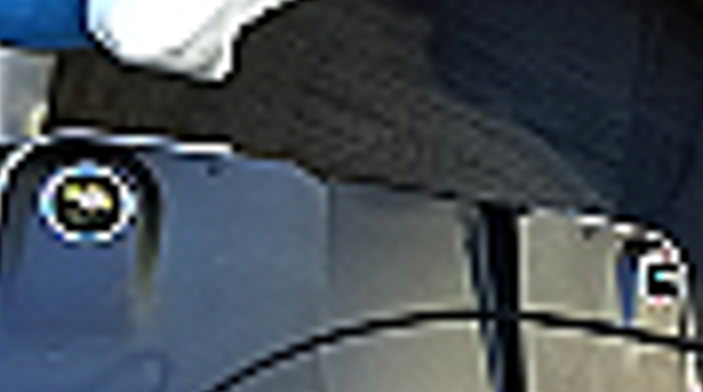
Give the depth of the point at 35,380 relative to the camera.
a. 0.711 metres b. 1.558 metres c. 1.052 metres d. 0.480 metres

d.

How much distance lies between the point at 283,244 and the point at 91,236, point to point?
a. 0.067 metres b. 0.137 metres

b.

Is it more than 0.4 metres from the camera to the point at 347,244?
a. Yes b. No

a.

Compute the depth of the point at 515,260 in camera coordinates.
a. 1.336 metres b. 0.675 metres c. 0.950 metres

b.

